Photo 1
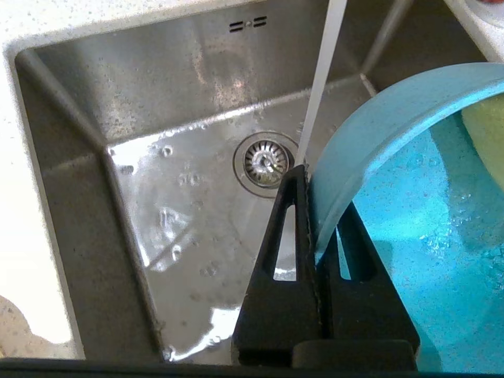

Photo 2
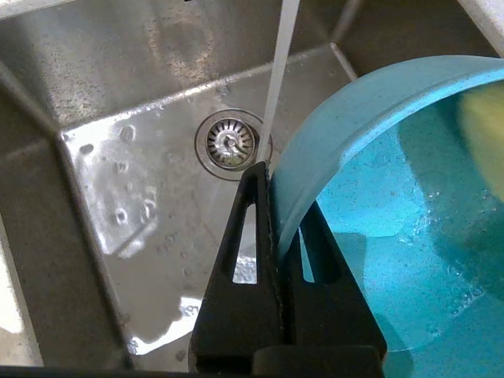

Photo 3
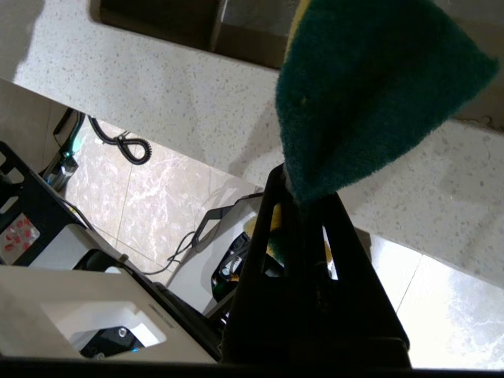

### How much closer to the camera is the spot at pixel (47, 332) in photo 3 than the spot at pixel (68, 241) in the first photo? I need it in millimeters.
78

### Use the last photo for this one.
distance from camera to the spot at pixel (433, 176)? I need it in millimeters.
245

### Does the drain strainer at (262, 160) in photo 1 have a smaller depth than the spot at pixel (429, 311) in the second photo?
Nope.

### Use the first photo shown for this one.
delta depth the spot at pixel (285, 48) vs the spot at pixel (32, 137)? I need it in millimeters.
156

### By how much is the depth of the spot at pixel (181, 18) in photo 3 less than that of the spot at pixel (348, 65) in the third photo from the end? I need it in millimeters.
76

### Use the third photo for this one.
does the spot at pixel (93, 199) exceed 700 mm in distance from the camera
Yep.

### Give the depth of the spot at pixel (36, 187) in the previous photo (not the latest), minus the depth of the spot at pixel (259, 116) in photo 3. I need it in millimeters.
72

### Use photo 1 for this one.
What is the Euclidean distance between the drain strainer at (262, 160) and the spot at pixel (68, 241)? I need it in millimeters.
320

